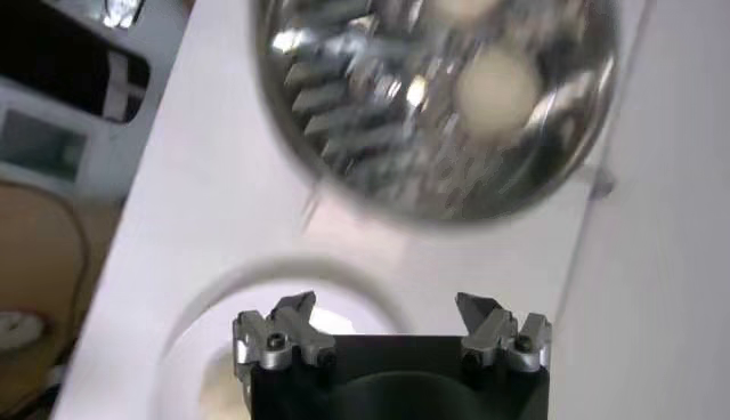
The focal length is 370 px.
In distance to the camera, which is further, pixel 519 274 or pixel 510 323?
pixel 519 274

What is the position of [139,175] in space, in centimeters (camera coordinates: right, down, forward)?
(-26.9, -4.3, 43.4)

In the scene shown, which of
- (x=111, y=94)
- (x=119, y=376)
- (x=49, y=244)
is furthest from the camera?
(x=49, y=244)

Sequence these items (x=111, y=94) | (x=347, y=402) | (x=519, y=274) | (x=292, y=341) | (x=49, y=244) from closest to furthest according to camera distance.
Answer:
(x=347, y=402)
(x=292, y=341)
(x=519, y=274)
(x=111, y=94)
(x=49, y=244)

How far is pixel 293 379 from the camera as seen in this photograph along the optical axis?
0.448 feet

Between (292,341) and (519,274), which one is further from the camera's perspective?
(519,274)

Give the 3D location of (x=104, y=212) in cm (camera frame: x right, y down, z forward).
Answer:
(-72.0, 0.3, 100.6)

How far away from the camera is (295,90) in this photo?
12.61 inches

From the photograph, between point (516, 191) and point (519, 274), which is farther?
point (519, 274)

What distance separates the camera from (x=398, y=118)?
338mm

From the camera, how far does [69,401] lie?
42.2 centimetres

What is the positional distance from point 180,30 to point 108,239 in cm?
58.8

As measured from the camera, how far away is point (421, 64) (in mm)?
340

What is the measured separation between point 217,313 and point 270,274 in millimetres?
75

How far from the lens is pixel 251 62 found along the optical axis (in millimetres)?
458

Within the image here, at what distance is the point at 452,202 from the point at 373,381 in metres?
0.211

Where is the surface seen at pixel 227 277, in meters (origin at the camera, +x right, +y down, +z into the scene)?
(-0.173, 0.081, 0.455)

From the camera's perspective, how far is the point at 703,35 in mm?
554

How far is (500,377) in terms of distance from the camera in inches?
5.58

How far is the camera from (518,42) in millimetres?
354

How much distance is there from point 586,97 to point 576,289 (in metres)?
0.341

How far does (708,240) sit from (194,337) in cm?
74.6

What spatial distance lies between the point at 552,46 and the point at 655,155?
0.341 m
